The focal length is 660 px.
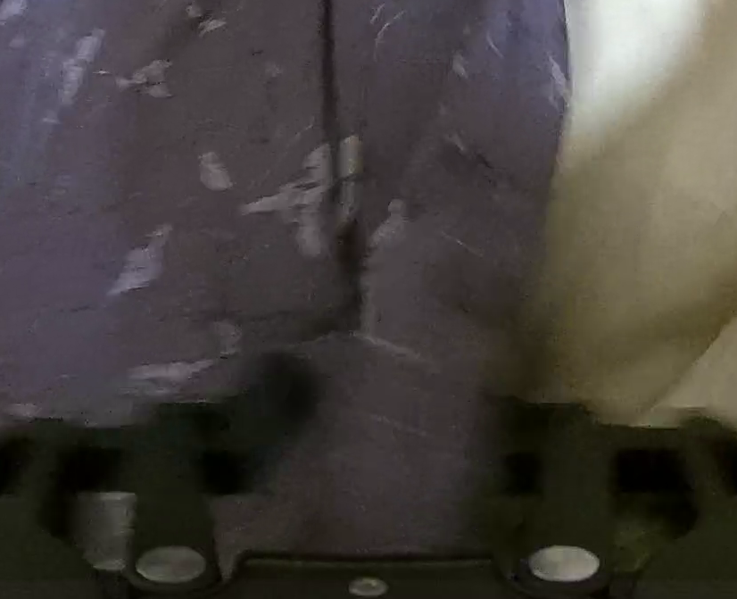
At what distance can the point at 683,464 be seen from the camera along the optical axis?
0.245 ft

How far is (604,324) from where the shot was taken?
152 millimetres

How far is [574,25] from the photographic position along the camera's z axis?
0.165 m

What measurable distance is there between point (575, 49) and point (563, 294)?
0.066 m

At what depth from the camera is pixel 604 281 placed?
15.3 cm

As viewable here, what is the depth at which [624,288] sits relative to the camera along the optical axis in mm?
150

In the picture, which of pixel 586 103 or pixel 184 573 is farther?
pixel 586 103

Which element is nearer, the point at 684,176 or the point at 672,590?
the point at 672,590

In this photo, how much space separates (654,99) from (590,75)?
1.9 centimetres

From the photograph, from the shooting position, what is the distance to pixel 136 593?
0.057 m

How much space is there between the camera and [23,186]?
0.908 feet

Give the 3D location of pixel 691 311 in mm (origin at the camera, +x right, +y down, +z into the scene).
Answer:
(74, 4, 141)

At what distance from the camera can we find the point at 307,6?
20.3 centimetres

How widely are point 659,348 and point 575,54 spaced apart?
0.080m

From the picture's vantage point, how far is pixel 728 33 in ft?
0.468

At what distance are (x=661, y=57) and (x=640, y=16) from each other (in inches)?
0.54

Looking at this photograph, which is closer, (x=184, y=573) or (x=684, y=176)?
(x=184, y=573)

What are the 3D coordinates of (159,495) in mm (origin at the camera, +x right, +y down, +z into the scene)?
(-24, 23, 72)

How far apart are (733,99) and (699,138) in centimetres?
1.4

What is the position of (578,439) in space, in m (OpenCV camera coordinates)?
(0.027, 0.019, 0.083)
